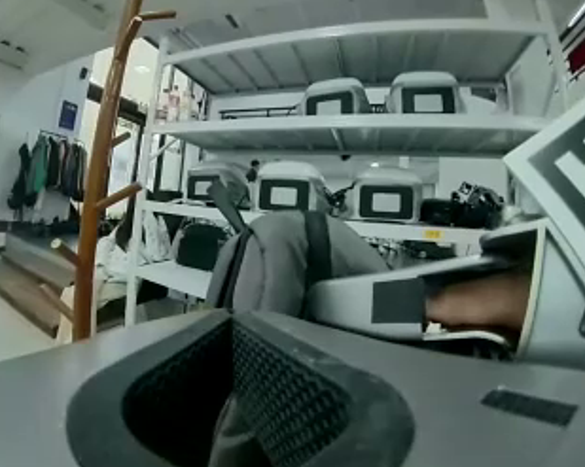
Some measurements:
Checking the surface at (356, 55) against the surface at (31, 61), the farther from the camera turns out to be the surface at (31, 61).
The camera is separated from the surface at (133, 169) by 5.14 m.
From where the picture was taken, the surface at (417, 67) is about 1.35 m away.
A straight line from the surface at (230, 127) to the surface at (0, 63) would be 3.93 m long.
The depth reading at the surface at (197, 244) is 1.55 m.
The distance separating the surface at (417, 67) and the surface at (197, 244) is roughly 1.54 m.
